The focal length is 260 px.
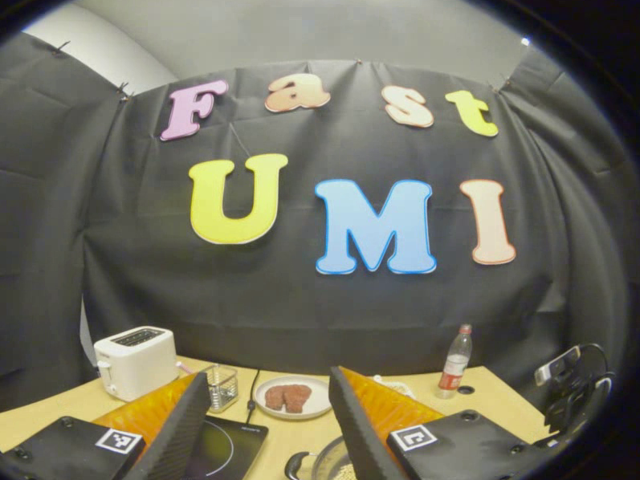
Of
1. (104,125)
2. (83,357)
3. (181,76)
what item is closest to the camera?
(83,357)

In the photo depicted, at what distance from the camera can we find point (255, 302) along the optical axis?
2.515 ft

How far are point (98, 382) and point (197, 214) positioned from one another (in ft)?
2.360

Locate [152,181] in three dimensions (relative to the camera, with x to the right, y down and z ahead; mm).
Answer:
(-637, -284, 831)

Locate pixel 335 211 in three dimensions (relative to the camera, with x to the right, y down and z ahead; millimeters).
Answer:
(50, -101, 802)

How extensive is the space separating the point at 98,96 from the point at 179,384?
1534mm

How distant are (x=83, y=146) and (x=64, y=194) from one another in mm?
296

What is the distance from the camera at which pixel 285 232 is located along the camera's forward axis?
2.610 ft

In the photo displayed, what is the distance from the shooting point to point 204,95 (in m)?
0.913

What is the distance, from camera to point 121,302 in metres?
0.756

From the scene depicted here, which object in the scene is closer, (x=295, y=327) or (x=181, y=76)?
(x=295, y=327)

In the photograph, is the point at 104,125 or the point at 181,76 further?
the point at 181,76

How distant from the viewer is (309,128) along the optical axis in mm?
850

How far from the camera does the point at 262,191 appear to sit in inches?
31.91

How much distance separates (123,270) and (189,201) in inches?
16.05

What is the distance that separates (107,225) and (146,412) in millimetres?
1064

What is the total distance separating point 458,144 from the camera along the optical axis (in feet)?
2.702

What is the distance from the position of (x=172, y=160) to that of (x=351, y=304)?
88.8cm

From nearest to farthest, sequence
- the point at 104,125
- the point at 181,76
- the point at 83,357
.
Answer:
the point at 83,357 → the point at 104,125 → the point at 181,76

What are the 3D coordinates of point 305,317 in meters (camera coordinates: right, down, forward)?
(-0.038, 0.268, 0.754)

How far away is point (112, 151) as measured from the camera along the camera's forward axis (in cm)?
85.1

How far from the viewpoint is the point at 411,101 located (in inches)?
33.80
